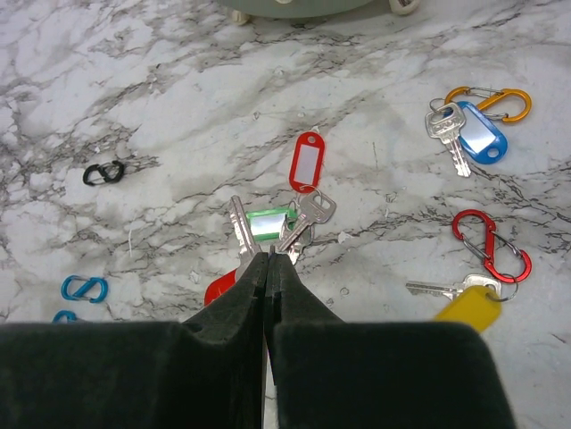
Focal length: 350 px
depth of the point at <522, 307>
19.7 cm
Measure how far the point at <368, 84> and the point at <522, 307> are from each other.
18.5 cm
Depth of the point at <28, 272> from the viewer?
35.3 cm
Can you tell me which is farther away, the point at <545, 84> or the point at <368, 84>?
The point at <368, 84>
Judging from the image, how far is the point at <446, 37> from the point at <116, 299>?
34.0 cm
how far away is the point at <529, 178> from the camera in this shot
21.4 cm
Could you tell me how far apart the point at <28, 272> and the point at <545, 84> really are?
47.2 cm
